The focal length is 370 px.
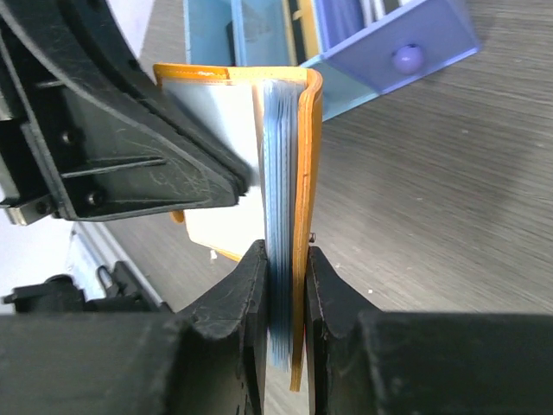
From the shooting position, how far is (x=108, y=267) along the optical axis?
0.603 metres

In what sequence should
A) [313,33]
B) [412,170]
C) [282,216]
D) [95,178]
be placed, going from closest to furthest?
[282,216], [95,178], [412,170], [313,33]

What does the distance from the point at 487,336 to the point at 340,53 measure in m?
0.219

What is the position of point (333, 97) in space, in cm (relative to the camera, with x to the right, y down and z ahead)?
(4.3, -8.3, 28.0)

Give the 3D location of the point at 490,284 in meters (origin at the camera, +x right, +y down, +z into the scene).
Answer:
(0.132, 0.048, 0.221)

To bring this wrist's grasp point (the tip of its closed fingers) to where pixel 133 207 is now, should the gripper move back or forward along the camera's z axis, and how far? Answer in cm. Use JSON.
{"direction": "forward", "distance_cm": 2.8}

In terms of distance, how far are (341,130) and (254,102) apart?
16.7 cm

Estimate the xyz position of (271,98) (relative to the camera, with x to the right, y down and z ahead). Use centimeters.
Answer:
(-0.1, -3.0, 10.2)

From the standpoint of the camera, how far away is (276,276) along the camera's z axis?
0.370 ft

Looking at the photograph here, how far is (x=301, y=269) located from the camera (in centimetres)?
11.0

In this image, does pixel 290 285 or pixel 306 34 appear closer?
pixel 290 285

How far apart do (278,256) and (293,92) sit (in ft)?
0.155

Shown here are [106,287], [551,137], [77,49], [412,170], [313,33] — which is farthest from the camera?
[106,287]

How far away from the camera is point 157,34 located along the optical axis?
1.804ft

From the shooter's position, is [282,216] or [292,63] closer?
[282,216]

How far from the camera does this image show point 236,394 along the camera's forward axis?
61 mm

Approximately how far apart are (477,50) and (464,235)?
4.75 inches

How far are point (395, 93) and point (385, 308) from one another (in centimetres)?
16.0

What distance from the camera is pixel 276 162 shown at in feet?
0.337

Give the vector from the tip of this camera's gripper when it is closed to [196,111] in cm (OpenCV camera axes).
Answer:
(-4.1, -6.1, 2.4)

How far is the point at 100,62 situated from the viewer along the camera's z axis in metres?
0.172

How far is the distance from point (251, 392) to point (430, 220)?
8.34 inches

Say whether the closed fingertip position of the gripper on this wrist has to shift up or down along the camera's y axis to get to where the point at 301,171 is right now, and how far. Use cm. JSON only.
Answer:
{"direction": "up", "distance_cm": 2.7}

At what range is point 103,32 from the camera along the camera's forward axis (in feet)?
0.584

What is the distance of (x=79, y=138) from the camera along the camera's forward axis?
0.571 ft

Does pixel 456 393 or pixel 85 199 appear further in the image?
pixel 85 199

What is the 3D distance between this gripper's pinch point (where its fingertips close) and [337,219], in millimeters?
162
